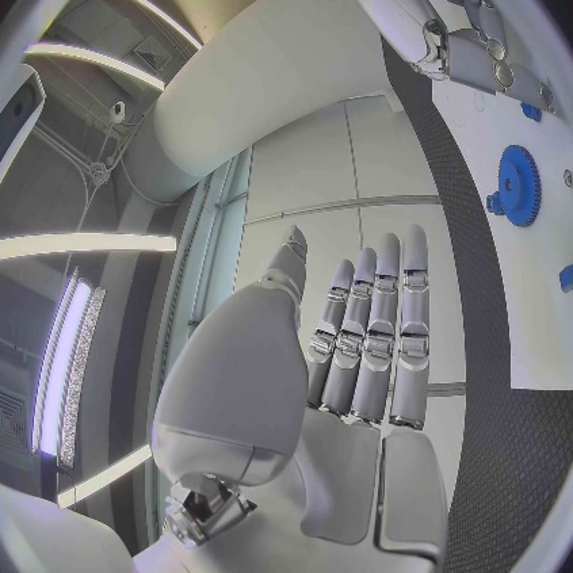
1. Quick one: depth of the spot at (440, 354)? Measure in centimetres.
The depth is 70.6 centimetres.
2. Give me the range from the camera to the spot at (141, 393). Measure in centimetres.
The depth is 143.5 centimetres.
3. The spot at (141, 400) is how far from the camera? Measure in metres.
It's about 1.415 metres away.
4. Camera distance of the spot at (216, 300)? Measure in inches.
Somewhere near 75.3 inches.
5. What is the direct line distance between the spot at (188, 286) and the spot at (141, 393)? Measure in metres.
Around 1.096 metres, point to point.
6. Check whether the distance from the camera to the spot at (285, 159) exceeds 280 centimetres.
No
